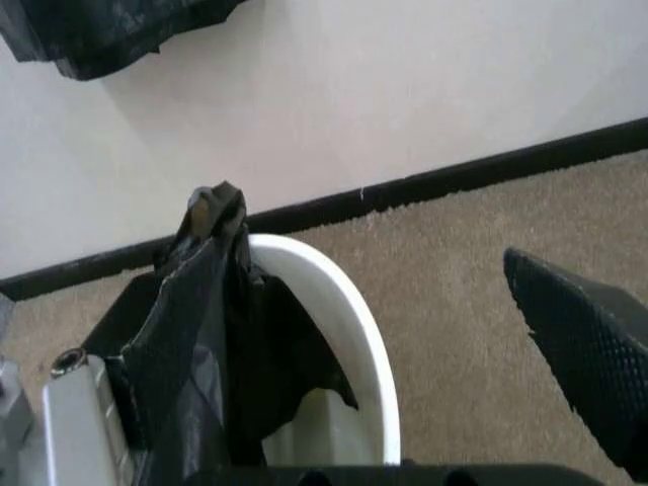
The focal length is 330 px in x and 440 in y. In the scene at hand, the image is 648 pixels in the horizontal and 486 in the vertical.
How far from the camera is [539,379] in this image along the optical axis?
18.06 inches

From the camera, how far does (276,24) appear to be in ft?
1.385

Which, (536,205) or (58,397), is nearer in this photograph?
(58,397)

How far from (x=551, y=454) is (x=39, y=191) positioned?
838mm

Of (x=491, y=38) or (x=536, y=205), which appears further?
(x=536, y=205)

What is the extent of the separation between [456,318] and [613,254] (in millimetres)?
257

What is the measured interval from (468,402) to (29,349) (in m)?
0.824

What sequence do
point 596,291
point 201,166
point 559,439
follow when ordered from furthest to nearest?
point 201,166
point 559,439
point 596,291

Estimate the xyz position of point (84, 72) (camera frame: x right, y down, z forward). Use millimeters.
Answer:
(-233, -128, 322)

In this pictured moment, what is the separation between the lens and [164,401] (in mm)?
82

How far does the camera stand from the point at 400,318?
0.546 meters

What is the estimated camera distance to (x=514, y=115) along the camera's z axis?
1.751 ft

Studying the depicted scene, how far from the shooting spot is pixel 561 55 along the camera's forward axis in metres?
0.473

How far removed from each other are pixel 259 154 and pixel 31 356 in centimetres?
56.2

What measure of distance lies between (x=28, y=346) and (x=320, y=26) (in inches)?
29.10

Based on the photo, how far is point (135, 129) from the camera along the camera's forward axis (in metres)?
0.502

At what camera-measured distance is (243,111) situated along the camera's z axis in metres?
0.498

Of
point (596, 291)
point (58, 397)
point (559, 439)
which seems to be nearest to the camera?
point (58, 397)

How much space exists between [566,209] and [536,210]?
4.8 cm

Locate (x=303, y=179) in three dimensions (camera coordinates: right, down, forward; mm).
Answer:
(-29, -88, 591)

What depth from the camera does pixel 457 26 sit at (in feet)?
1.434

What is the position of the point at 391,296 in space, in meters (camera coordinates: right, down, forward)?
(0.124, 0.066, 0.568)
